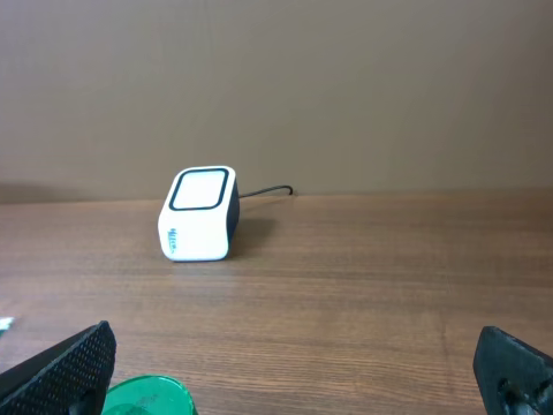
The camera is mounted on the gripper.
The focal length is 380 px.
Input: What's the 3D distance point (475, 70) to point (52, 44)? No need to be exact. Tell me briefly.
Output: Measured in 3D, the distance from point (475, 70) to point (52, 44) is 0.65 m.
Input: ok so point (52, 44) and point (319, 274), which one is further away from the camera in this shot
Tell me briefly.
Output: Between point (319, 274) and point (52, 44), the one that lies farther from the camera is point (52, 44).
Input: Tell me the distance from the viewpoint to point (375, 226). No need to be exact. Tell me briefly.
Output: From the viewpoint of this photo, point (375, 226) is 0.52 m away.
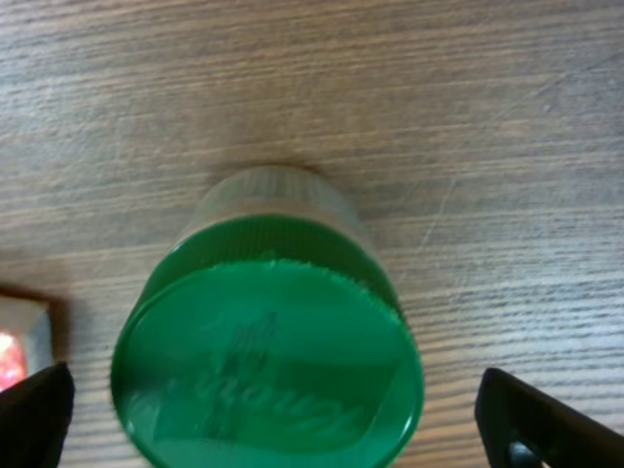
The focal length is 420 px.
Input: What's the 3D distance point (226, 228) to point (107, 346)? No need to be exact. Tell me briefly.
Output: Measured in 3D, the distance from point (226, 228) to point (107, 346) is 0.12 m.
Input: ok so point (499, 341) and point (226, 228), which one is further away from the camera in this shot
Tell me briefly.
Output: Between point (226, 228) and point (499, 341), the one that lies farther from the camera is point (499, 341).
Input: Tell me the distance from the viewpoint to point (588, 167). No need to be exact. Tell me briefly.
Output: From the viewpoint of this photo, point (588, 167) is 0.16 m away.
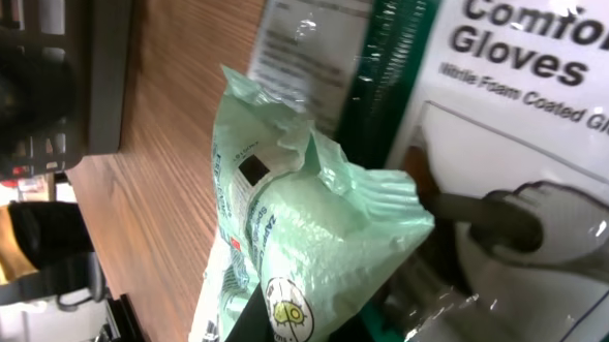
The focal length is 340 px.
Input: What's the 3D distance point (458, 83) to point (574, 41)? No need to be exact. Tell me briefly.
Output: Measured in 3D, the distance from point (458, 83) to point (574, 41) is 0.02 m.
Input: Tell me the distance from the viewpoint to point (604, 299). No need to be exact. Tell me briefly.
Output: From the viewpoint of this photo, point (604, 299) is 0.06 m away.
